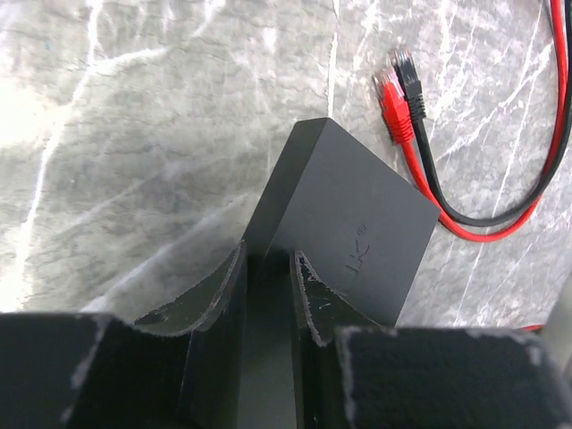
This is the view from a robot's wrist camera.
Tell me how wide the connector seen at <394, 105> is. about 15 mm
